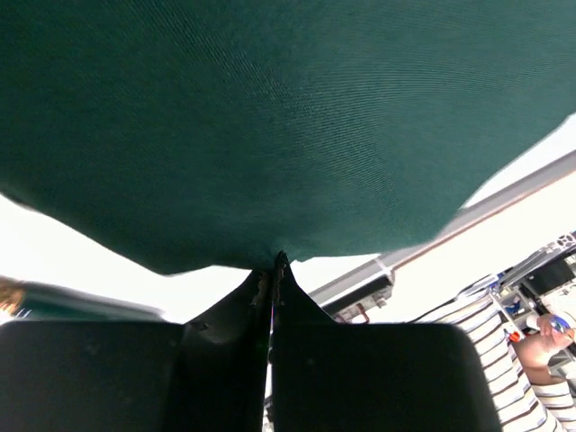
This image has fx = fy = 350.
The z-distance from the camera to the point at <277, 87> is 8.5 centimetres.
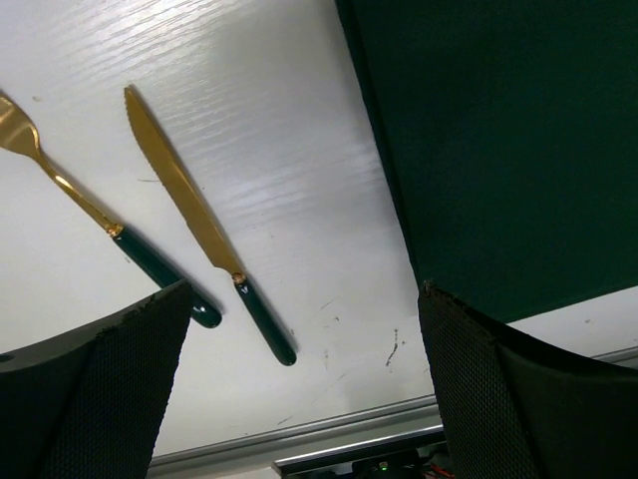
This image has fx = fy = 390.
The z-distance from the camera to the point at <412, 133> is 18.0 centimetres.
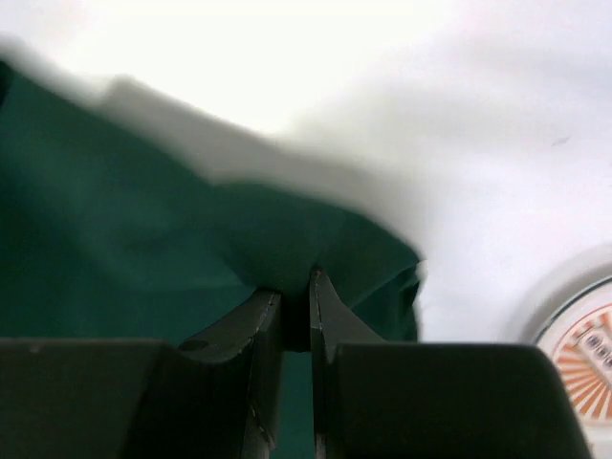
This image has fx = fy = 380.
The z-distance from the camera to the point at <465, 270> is 29.7 centimetres.
